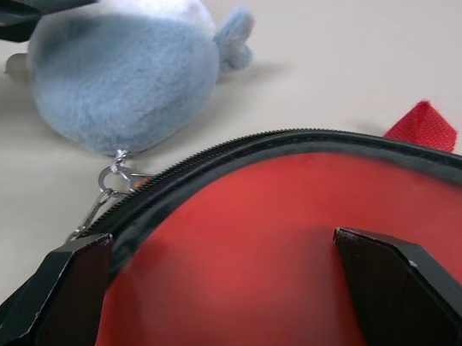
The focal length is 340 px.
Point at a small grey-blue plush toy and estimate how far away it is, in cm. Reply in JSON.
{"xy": [124, 72], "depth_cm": 13.6}
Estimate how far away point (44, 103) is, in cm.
14.7
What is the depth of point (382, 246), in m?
0.078
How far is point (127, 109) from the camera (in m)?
0.138
